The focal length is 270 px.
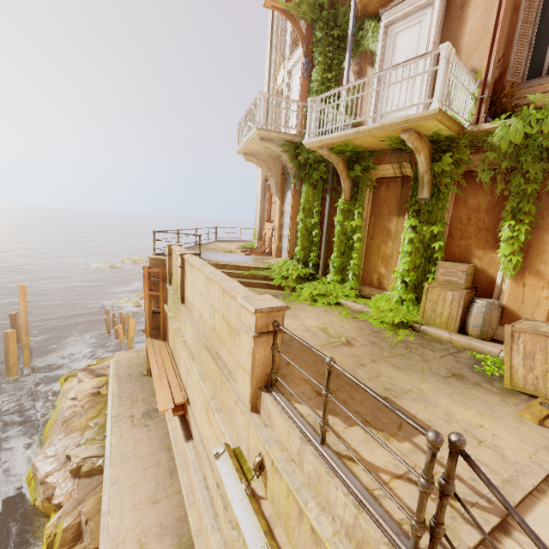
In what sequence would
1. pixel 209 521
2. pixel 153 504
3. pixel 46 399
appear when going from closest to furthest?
pixel 209 521 < pixel 153 504 < pixel 46 399

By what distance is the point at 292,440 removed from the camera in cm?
314

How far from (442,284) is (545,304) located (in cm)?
178

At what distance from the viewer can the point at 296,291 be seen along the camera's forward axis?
939 centimetres

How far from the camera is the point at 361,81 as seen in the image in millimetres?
6332

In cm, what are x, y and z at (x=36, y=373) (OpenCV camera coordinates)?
(-1528, 636, 1762)

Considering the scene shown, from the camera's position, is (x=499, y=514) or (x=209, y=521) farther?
(x=209, y=521)

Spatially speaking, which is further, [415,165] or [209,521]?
[415,165]

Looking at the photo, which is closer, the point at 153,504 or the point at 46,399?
the point at 153,504

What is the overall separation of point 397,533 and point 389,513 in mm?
172

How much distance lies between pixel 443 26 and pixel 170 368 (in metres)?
12.1

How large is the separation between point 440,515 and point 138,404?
10.5 meters

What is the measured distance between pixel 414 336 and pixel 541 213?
3379 mm

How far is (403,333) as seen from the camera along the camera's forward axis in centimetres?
629

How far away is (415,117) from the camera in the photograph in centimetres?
542

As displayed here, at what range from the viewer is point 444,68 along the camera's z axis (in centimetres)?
505

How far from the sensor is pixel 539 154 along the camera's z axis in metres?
5.19

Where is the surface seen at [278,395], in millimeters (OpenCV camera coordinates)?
(52, 1617, 3684)

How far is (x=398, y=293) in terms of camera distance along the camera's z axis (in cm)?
738

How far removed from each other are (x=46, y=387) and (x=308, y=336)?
1862cm

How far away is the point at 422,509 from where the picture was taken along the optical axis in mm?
1893

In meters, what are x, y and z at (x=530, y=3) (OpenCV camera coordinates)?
(5.17, -5.47, 5.54)

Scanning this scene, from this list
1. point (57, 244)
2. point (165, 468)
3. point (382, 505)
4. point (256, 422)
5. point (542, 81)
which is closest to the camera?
point (382, 505)
